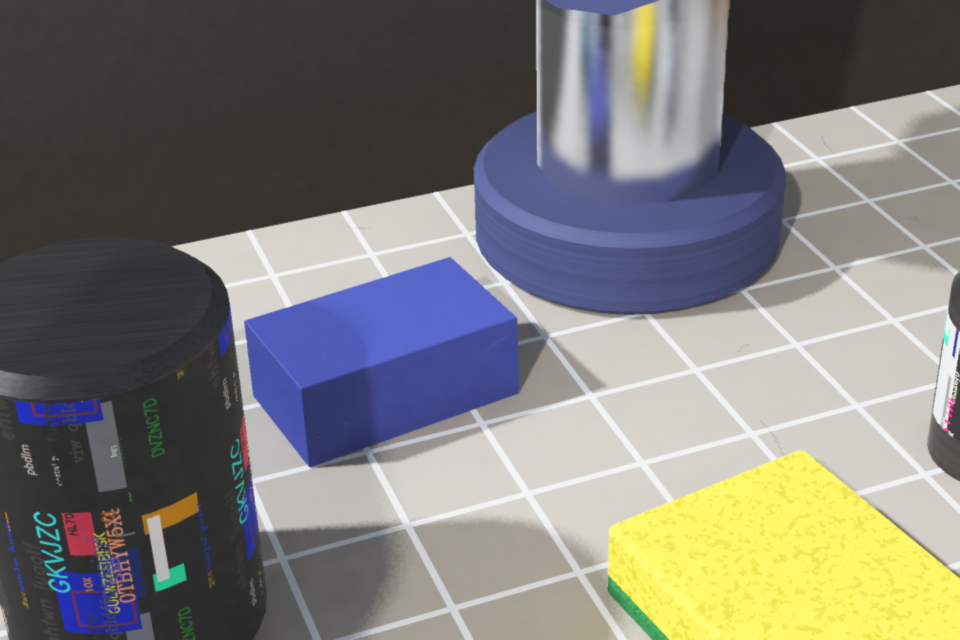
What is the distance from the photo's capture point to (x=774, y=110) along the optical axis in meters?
0.868

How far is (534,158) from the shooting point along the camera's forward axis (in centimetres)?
64.2

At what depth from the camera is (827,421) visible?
553 millimetres

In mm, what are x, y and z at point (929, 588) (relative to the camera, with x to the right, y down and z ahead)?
(122, 73, 447)

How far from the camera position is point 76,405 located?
1.291ft

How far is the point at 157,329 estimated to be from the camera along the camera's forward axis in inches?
16.12

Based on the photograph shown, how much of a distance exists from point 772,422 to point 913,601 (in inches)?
4.71

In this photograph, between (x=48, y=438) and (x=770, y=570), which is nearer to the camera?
(x=48, y=438)

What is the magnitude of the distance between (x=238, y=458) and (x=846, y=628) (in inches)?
6.58

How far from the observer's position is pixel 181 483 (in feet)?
1.373

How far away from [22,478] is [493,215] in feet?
0.835

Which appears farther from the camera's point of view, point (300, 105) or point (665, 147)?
point (300, 105)

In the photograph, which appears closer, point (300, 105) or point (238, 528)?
point (238, 528)

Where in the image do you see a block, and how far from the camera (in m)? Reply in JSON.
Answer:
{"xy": [382, 359], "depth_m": 0.534}

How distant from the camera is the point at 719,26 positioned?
23.19 inches

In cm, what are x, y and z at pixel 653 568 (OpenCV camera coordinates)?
(4.8, 6.9, 45.7)

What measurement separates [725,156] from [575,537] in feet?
0.647

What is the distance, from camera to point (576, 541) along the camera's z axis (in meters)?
0.505
